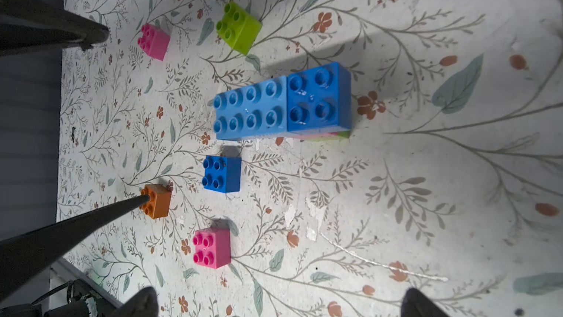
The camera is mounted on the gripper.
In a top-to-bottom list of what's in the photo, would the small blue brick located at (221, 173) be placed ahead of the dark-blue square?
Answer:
No.
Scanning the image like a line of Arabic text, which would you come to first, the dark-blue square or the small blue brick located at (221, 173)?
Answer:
The dark-blue square.
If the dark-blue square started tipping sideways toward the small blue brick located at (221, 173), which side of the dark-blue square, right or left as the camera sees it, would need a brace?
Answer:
Left.
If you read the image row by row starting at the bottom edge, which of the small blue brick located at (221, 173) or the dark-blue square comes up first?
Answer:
The small blue brick.
